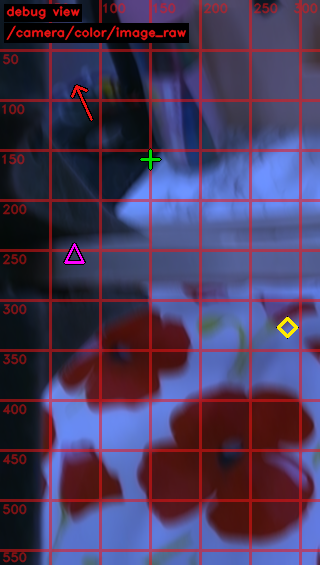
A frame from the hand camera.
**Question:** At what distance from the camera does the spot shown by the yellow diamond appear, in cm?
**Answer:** 22.2

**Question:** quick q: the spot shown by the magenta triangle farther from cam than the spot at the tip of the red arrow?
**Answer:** no

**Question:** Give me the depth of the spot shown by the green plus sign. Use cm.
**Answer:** 39.1

